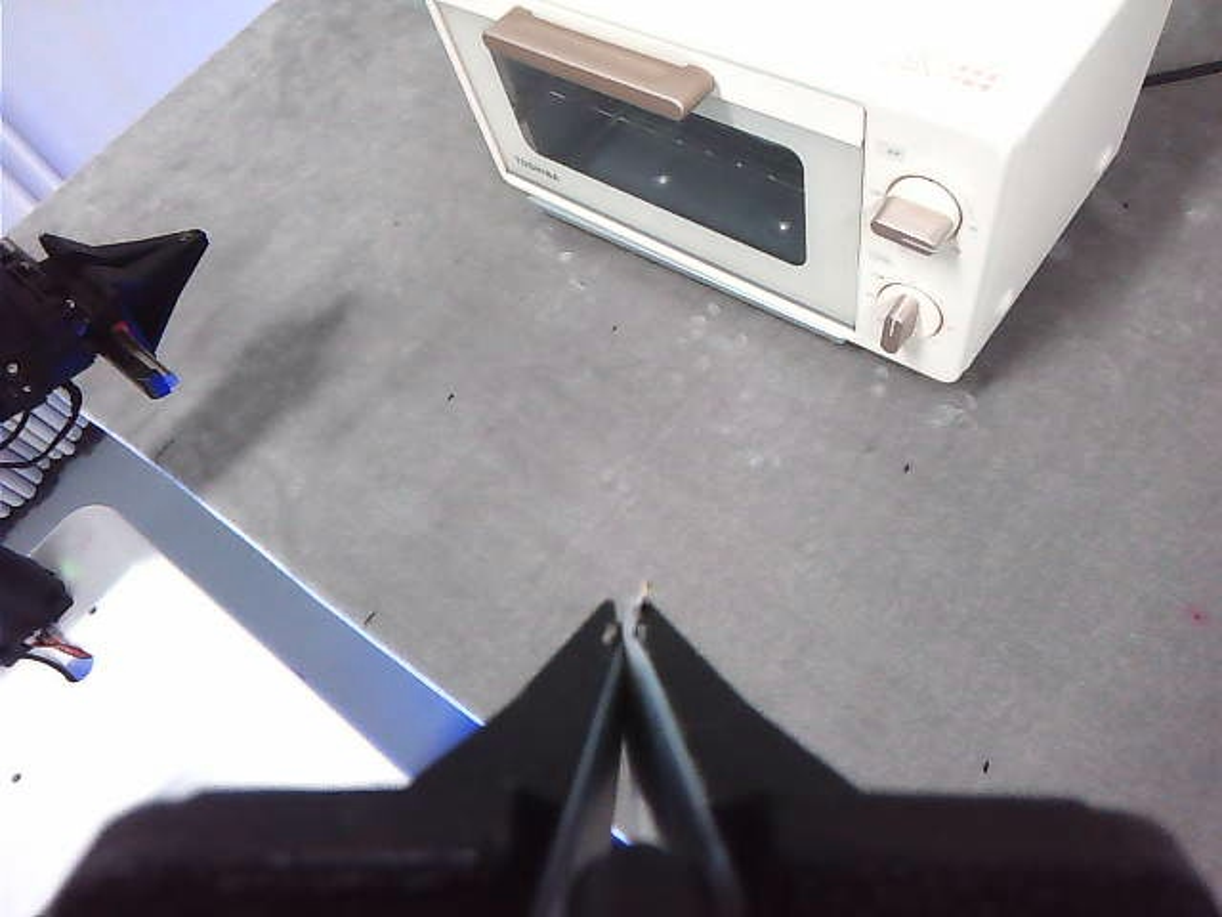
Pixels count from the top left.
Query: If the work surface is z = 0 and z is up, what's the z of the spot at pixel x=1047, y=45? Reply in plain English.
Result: Its height is 21 cm.
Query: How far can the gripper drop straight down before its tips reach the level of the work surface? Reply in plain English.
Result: I'd estimate 34 cm.
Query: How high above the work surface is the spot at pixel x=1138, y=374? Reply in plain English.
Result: Its height is 0 cm.
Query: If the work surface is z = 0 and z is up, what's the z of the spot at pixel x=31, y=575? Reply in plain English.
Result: Its height is 4 cm.
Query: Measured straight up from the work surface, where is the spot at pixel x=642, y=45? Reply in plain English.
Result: It's 19 cm up.
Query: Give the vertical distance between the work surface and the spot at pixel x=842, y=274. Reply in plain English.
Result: Its height is 8 cm.
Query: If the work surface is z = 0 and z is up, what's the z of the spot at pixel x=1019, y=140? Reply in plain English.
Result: Its height is 20 cm.
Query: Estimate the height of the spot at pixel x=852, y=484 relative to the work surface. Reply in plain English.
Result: It's 0 cm up.
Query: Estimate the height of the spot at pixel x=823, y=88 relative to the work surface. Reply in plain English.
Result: It's 20 cm up.
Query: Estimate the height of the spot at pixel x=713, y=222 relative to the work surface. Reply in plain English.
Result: It's 7 cm up.
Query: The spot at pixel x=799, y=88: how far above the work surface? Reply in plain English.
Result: Its height is 20 cm.
